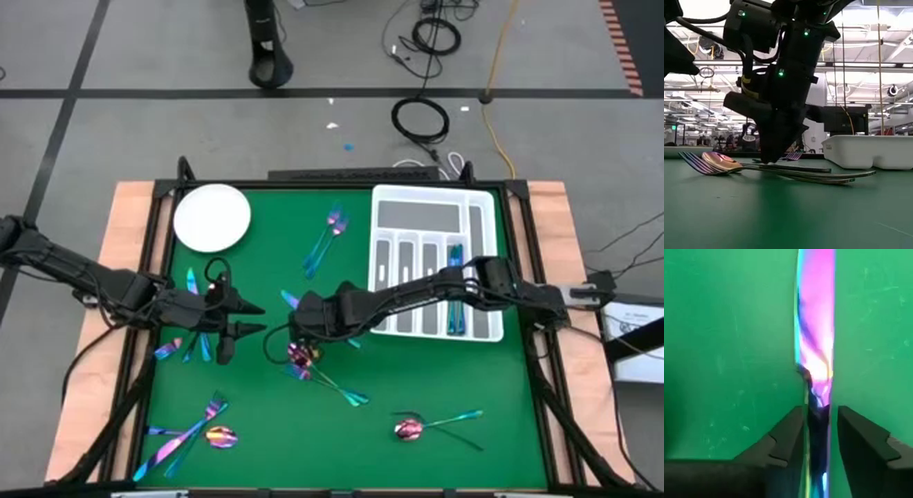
> relative position of the knife @ (815, 331) wrt fingertips in gripper coords
left by 0.1 inches, up by 1.4 inches, forward by 0.5 inches
